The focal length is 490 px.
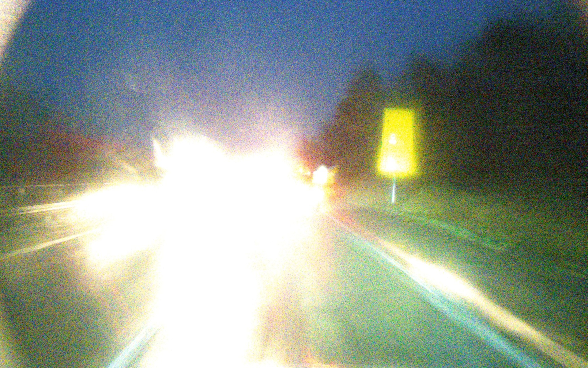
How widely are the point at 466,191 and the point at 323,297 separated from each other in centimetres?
1712

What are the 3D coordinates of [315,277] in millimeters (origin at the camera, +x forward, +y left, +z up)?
(7919, -264, -1467)

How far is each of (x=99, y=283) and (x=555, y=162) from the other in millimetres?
15776

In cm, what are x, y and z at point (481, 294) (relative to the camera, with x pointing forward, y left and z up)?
(650, -240, -142)

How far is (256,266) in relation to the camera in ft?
29.3

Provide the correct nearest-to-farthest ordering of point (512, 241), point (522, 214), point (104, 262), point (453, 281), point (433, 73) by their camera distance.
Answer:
point (453, 281), point (104, 262), point (512, 241), point (522, 214), point (433, 73)

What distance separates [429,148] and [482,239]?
1565cm

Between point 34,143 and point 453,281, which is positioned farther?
point 34,143

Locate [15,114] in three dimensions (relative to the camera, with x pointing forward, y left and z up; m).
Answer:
(28.35, 16.22, 3.61)

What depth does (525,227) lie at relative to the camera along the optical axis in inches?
593

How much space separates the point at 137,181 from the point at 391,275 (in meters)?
74.8

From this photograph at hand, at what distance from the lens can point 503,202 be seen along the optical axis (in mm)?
18447

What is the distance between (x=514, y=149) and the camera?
2061 cm

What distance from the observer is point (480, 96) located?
2585cm

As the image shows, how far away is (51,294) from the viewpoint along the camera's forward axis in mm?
6695

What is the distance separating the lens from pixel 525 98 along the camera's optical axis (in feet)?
69.5

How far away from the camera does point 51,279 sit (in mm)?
7663

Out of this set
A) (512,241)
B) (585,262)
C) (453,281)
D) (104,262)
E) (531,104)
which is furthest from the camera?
(531,104)

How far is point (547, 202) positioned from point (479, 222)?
2461 millimetres

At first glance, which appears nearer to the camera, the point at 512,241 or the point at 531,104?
the point at 512,241

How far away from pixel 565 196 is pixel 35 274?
554 inches

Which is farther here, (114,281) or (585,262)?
(585,262)

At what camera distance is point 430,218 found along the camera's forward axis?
794 inches
